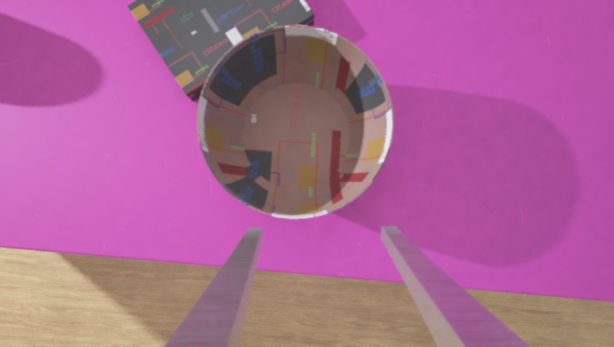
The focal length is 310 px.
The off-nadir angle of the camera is 4 deg.
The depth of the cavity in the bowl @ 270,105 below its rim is 5.2 centimeters.
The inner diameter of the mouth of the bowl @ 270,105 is 12.3 centimeters.
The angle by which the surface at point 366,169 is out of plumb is 17 deg.
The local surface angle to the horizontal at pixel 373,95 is 78 deg.
